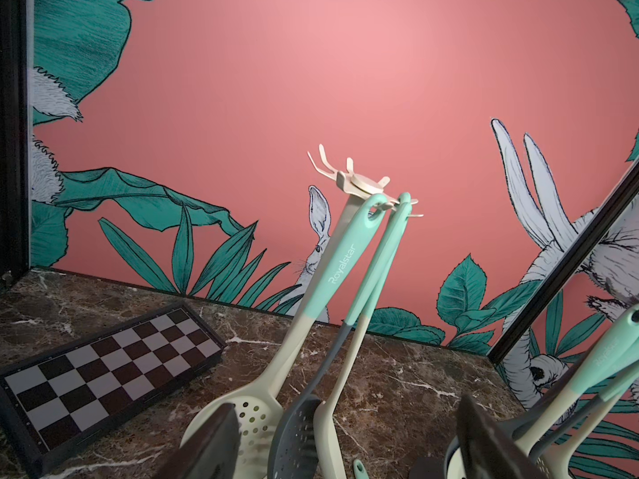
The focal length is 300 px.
the chessboard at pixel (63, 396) lateral position vs fingertips: Left: 13 inches
axial distance tip to the chessboard: 7 inches
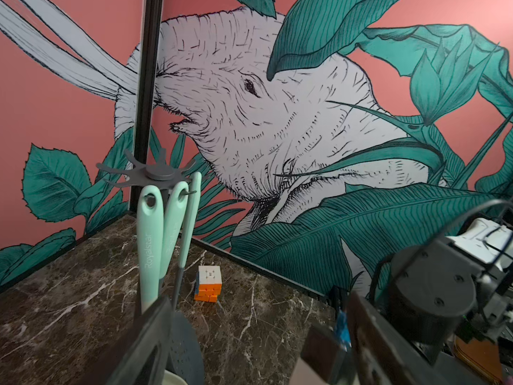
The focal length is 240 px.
axial distance tip to the cream-to-mint handle at pixel (196, 179): 6 inches
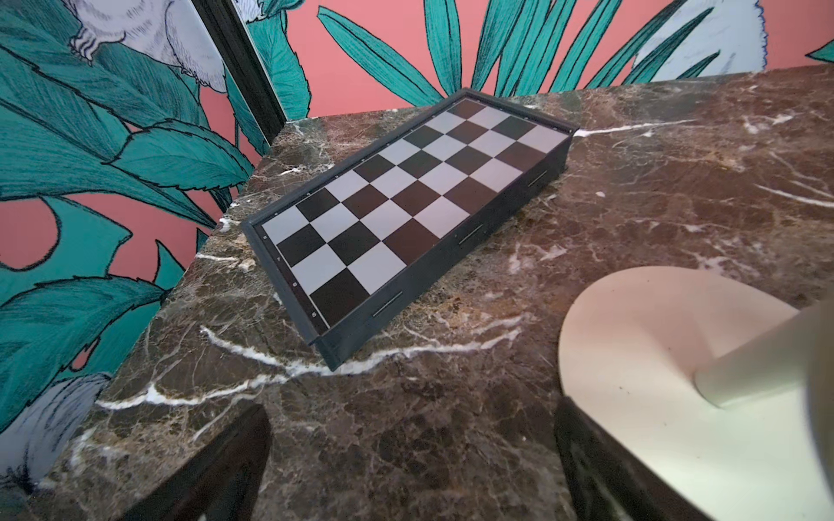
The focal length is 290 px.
axial distance tip to the chessboard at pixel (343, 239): 5 inches
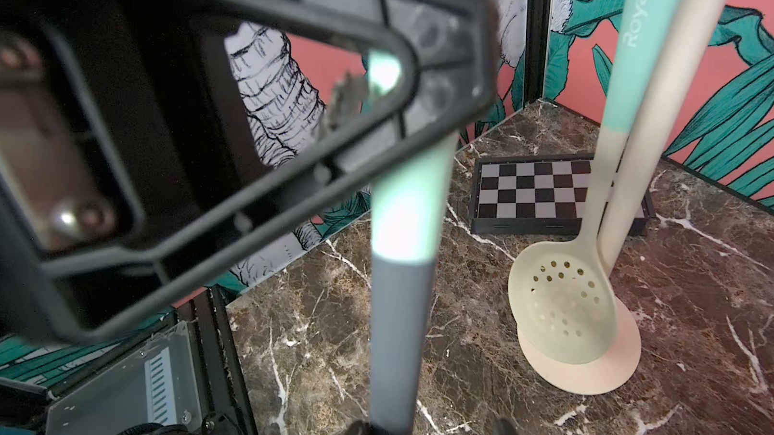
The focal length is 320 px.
axial distance tip to the chessboard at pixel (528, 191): 16 inches
